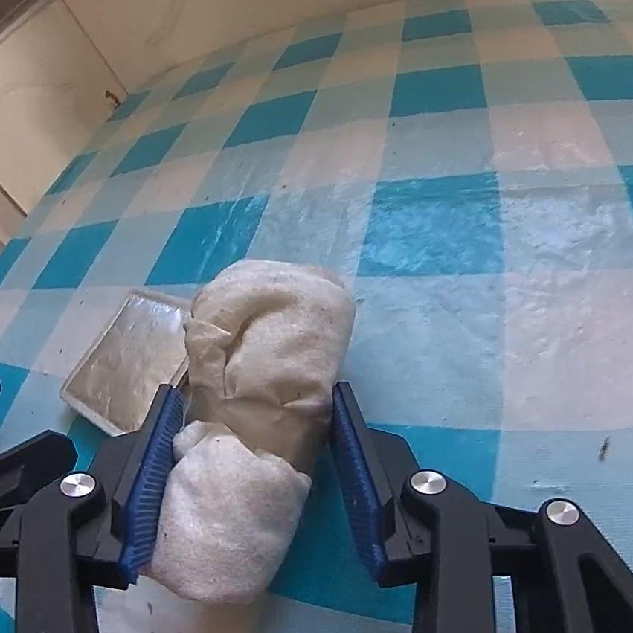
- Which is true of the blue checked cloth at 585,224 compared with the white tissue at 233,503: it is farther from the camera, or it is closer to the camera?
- farther
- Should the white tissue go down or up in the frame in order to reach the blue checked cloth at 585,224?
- up
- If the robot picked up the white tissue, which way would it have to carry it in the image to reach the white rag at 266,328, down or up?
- up
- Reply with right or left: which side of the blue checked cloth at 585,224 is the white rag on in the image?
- left
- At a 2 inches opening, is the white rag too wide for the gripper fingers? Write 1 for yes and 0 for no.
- 0
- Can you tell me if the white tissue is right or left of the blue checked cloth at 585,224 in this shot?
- left
